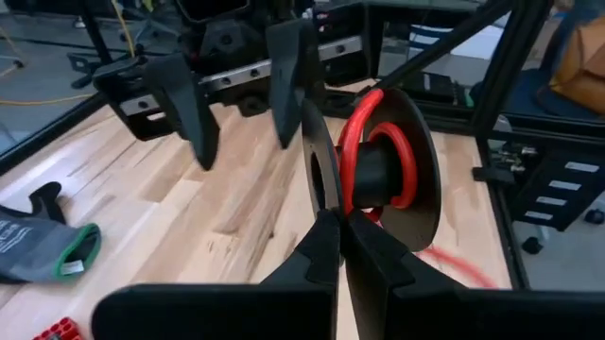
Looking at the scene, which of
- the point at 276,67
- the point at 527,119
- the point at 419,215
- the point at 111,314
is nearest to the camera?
the point at 111,314

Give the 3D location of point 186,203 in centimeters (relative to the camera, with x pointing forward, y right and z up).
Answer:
(42.6, -16.6, -4.3)

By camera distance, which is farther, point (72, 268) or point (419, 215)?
point (72, 268)

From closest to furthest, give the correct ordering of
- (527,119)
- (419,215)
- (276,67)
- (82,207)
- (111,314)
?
(111,314)
(419,215)
(276,67)
(82,207)
(527,119)

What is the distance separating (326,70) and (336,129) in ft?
1.100

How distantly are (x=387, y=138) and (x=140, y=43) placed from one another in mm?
3535

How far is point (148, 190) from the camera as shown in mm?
445

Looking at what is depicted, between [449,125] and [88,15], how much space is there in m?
3.066

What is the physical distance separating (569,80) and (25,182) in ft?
5.351

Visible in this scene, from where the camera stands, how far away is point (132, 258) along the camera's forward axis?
0.361 m

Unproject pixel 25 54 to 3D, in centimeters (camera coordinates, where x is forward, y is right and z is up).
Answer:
(293.9, -271.7, 115.1)

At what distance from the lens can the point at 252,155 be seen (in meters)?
0.504

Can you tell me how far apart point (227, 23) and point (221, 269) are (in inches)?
10.29

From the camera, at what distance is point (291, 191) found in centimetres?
44.3

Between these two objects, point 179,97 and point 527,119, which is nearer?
point 179,97

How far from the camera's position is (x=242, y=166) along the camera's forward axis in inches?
18.98

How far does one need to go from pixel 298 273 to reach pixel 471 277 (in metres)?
0.350

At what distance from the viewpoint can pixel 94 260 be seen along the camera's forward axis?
35.9 centimetres

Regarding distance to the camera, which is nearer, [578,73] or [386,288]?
[386,288]

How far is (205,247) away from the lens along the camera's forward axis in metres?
0.372

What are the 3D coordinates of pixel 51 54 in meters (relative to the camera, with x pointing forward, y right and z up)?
(2.938, -2.464, 1.153)

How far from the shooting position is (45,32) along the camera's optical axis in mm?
3315

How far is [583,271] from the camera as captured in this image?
116.1 cm
